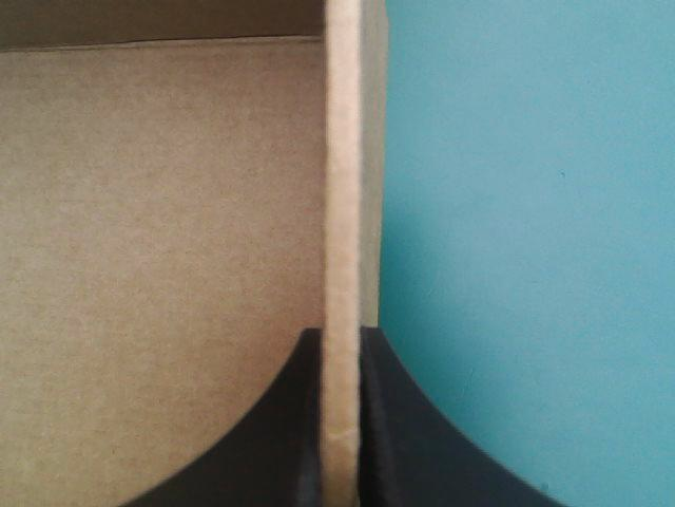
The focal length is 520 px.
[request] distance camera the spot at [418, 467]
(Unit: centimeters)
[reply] 6.8 centimeters
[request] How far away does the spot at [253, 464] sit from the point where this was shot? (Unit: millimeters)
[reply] 68 millimeters
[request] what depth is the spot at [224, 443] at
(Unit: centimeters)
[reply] 7.4 centimeters
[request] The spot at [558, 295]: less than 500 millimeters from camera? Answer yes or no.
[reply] yes
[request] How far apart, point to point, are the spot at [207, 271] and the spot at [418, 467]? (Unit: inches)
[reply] 4.9 inches
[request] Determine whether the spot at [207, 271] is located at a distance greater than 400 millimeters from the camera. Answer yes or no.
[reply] no
